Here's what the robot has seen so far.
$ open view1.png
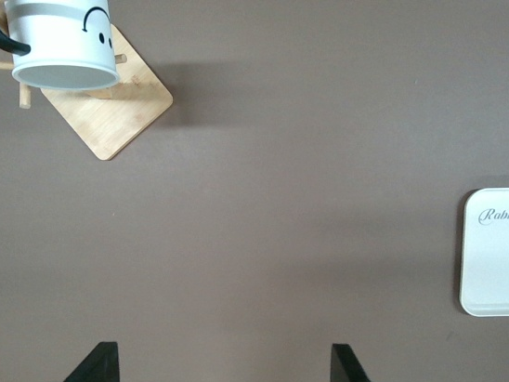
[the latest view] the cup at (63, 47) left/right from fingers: 15 cm left.
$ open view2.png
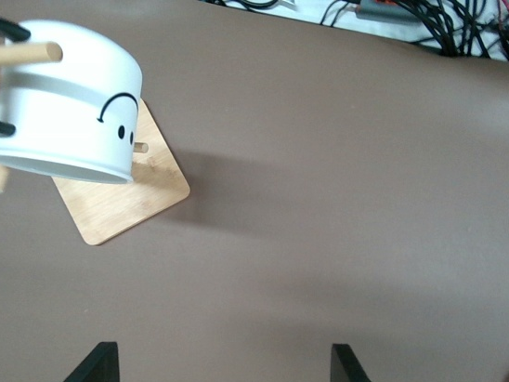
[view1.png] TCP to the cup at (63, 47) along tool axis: 16 cm.
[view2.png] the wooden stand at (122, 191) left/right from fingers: 16 cm left.
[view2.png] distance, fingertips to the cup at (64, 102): 18 cm.
